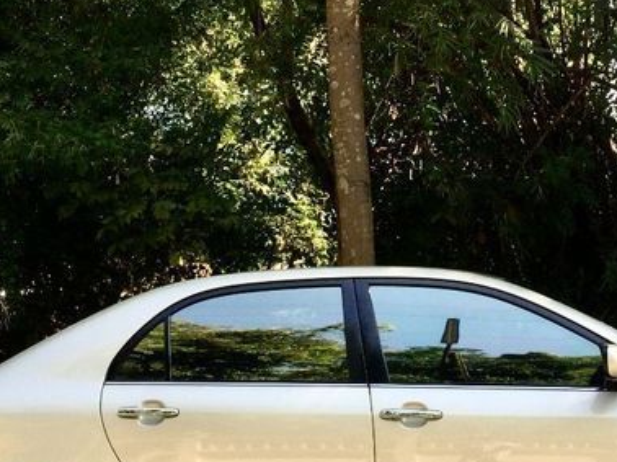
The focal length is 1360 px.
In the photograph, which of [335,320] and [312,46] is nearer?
[335,320]

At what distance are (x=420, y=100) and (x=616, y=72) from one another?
134 centimetres

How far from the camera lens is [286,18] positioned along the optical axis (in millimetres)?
9392

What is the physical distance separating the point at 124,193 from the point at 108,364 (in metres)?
4.45

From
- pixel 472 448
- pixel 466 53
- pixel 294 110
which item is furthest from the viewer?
pixel 294 110

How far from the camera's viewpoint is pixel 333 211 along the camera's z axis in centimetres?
1070

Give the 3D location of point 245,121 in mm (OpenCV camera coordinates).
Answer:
(-462, -810, 10260)

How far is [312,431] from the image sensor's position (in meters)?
5.30

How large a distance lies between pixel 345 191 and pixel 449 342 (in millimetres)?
3181

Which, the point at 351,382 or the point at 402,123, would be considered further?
the point at 402,123

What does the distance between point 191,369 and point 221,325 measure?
22 cm

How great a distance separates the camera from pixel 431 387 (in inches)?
211

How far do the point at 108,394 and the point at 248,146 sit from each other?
523 cm

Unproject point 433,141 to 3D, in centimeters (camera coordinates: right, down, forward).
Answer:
(88, -63, 955)

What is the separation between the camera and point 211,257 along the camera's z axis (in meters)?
10.4

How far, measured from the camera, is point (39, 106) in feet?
32.1

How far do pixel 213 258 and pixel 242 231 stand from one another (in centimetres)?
31

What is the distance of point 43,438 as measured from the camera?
539 centimetres

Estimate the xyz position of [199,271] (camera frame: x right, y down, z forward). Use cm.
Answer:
(-83, 32, 1056)

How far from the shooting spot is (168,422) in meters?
5.36

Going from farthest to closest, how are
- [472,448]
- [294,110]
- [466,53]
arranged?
[294,110]
[466,53]
[472,448]

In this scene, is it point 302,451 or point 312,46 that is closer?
point 302,451

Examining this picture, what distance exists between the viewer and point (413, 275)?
561 cm
